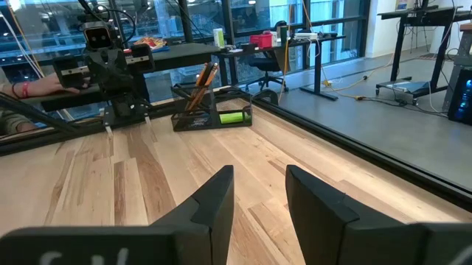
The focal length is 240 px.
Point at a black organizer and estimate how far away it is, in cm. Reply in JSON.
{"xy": [199, 118], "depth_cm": 61.6}
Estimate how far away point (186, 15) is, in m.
1.350
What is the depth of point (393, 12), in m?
2.606
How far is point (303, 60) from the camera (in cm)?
436.8
